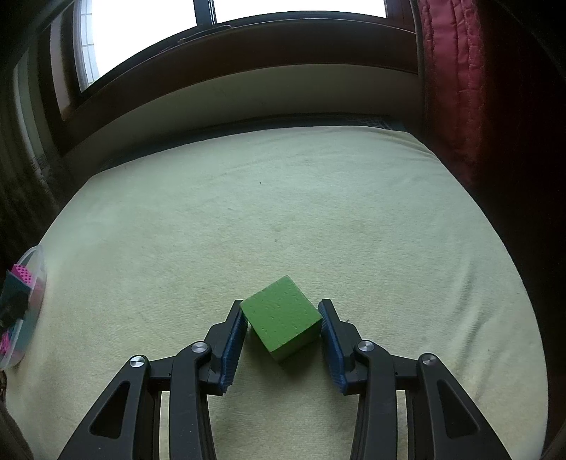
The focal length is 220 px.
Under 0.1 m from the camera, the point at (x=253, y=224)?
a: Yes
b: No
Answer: b: No
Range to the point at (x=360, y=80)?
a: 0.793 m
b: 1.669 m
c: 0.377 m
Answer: c: 0.377 m
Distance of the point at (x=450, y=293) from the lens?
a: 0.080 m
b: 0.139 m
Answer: b: 0.139 m
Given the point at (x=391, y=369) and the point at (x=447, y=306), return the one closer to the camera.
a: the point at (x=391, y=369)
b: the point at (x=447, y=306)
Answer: a: the point at (x=391, y=369)
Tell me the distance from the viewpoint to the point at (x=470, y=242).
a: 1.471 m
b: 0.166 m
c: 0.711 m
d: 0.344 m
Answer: b: 0.166 m
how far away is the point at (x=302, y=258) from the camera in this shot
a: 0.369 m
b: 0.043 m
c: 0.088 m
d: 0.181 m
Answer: d: 0.181 m
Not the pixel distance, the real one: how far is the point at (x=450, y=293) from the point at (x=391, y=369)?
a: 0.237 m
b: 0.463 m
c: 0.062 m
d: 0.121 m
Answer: d: 0.121 m
